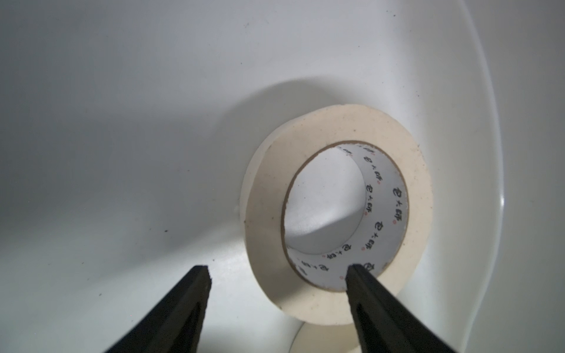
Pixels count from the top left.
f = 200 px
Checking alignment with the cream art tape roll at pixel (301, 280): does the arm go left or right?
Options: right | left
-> right
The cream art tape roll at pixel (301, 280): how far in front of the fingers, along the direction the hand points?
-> 0.006 m.
